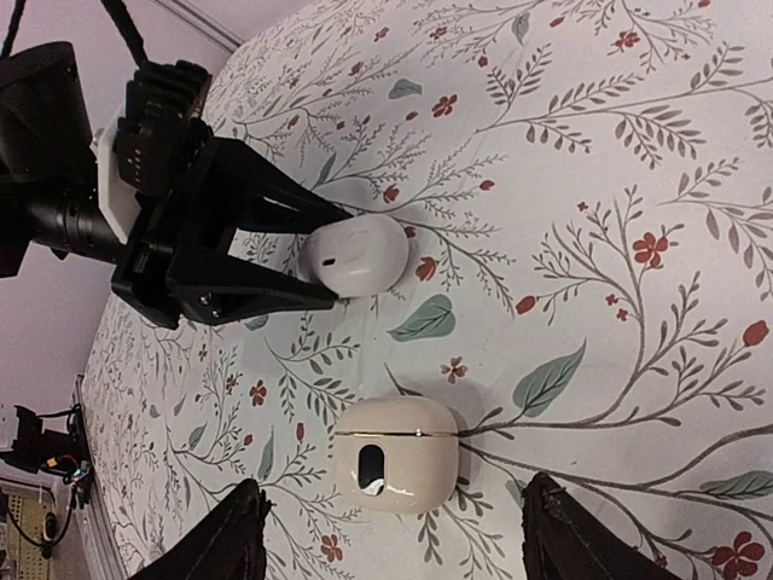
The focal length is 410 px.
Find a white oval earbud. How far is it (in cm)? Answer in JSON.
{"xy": [355, 256], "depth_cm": 18.4}
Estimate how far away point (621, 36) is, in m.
0.15
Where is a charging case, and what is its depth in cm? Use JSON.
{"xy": [395, 444], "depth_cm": 13.6}
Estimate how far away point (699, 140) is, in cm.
11.9
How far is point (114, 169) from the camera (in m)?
0.13
